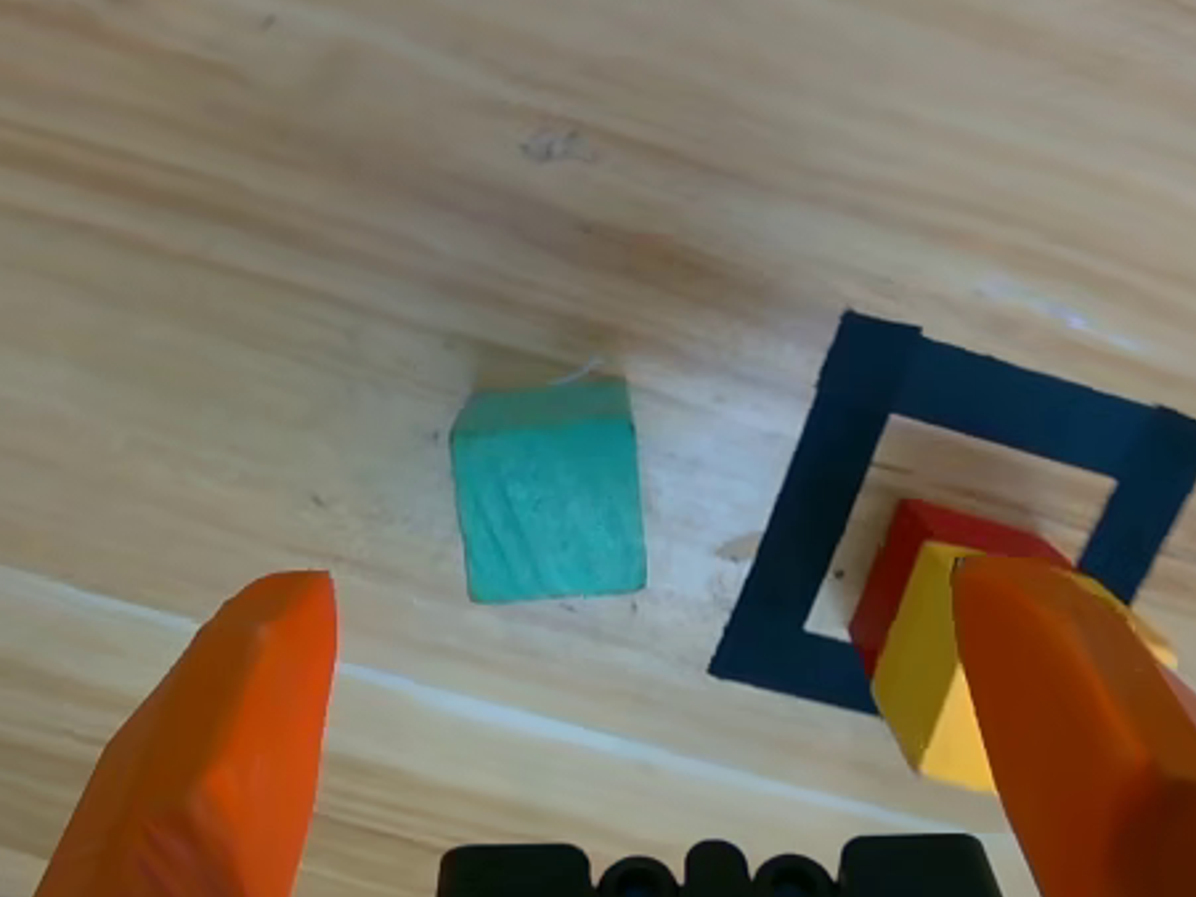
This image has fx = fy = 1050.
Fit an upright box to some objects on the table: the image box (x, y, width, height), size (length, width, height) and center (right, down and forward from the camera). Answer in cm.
1. green wooden block: [451, 380, 196, 222]; [4.3, 4.0, 4.1]; [-1.1, 0.7, 24.8] cm

